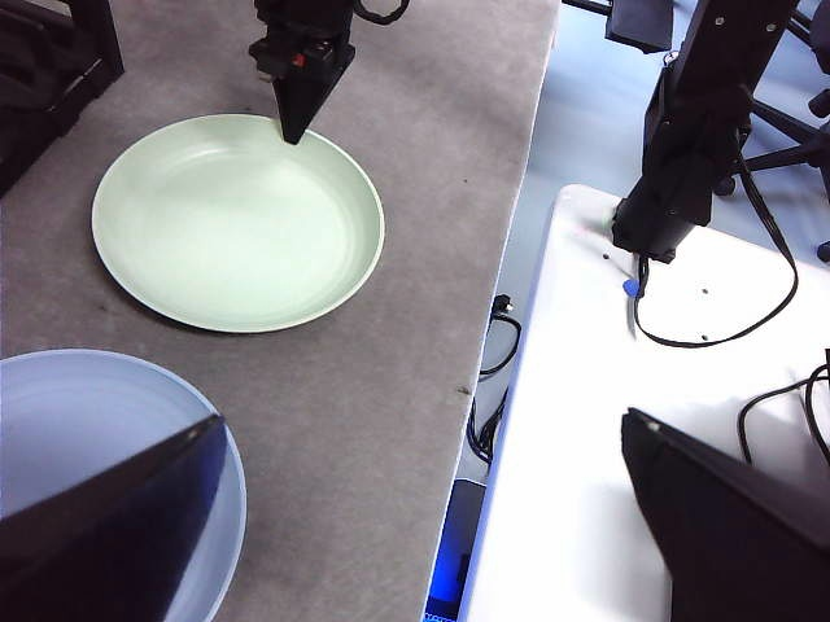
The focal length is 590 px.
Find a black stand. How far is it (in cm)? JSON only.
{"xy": [675, 156], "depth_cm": 44.2}
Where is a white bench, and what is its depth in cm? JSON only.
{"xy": [571, 428], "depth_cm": 42.7}
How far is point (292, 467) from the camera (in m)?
0.366
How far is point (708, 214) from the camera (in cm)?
45.6
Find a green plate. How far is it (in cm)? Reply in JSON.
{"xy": [234, 220], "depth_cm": 45.1}
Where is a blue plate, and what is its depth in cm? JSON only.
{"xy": [79, 428], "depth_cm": 34.6}
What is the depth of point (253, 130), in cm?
48.7
